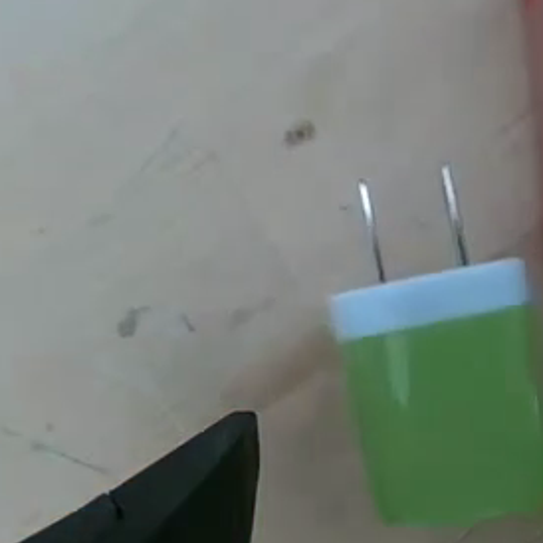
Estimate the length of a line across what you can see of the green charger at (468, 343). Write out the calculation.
Real size ≈ 2.9 cm
Edge pixels: (345, 366), (536, 331)
Size in pixels = √((536 − 345)² + (366 − 331)²) = 194 px
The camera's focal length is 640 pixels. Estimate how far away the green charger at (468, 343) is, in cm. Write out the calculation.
Distance = focal length × real size ÷ size in pixels = 640 × 2.9 ÷ 194 = 9.6 cm
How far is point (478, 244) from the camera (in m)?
0.119
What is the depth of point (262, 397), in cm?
12.3
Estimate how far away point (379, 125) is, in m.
0.120
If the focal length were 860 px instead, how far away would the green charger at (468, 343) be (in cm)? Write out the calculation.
Distance = focal length × real size ÷ size in pixels = 860 × 2.9 ÷ 194 = 12.9 cm
